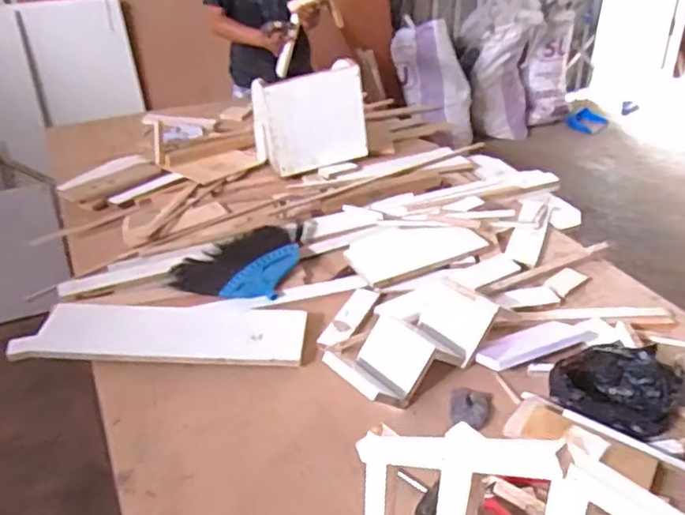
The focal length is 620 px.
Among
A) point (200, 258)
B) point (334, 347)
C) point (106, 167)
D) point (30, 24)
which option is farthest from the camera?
point (30, 24)

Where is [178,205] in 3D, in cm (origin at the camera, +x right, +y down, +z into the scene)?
(-42.0, -13.3, 159.5)

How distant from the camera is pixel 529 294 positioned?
1363mm

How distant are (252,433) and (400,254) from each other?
57.4 cm

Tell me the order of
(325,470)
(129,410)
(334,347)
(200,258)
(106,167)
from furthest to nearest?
(106,167) > (200,258) > (334,347) > (129,410) > (325,470)

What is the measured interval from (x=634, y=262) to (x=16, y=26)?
2511 millimetres

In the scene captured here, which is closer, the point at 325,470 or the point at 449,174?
the point at 325,470

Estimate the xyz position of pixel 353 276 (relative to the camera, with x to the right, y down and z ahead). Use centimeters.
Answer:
(2.4, 4.4, 142.7)

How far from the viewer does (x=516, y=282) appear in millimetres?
1392

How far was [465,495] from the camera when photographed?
492 mm

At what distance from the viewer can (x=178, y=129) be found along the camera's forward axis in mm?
2007

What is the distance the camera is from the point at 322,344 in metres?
1.230

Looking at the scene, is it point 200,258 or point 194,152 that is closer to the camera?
point 200,258

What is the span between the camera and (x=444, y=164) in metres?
1.800

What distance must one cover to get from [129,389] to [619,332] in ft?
3.093

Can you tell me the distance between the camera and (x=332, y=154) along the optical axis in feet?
5.872

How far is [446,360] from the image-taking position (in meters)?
1.187

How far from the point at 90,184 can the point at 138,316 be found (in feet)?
1.978

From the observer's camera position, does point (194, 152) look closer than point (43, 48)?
Yes

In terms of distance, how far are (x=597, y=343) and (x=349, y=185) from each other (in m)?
0.807

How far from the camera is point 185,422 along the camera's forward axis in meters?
1.080

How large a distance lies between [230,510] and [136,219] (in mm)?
916

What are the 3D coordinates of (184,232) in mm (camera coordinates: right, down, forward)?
(-386, -61, 1519)
